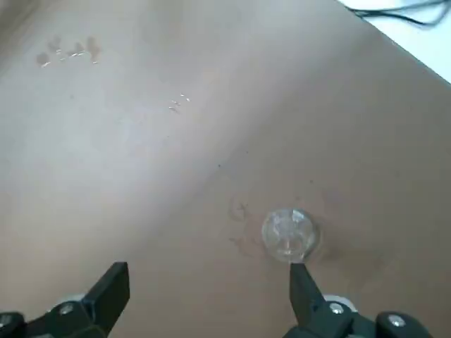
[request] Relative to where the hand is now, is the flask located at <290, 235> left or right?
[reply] right
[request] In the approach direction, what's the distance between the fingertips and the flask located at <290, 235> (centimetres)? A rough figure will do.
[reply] 30 cm
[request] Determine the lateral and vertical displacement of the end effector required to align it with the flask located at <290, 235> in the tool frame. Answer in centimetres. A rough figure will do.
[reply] 12 cm to the right, 9 cm down
